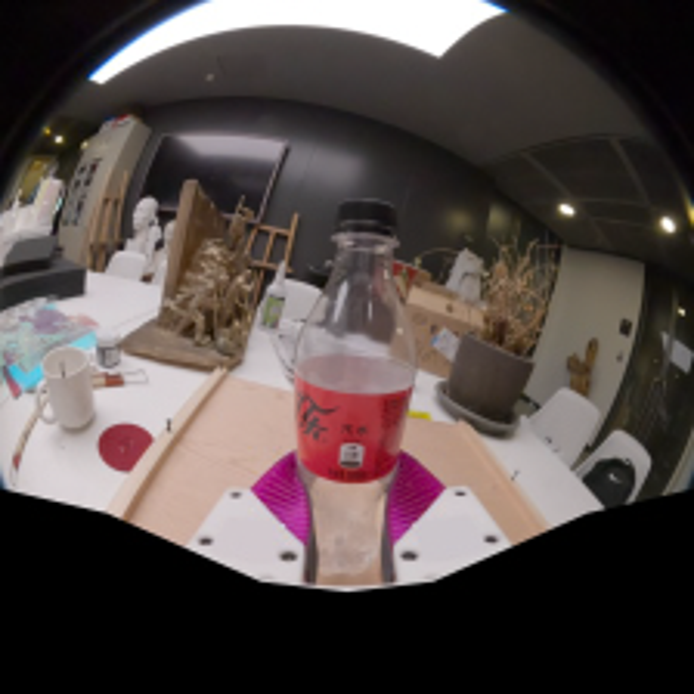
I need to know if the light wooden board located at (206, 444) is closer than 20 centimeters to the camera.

No

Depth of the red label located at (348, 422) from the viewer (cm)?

9.3 centimeters

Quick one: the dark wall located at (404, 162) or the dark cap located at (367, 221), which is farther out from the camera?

The dark wall

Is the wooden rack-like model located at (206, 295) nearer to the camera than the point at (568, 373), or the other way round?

The wooden rack-like model located at (206, 295)

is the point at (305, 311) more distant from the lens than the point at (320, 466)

Yes

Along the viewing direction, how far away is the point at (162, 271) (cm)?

127.7 centimeters

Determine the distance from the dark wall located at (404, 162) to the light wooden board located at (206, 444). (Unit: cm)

288.2 centimeters

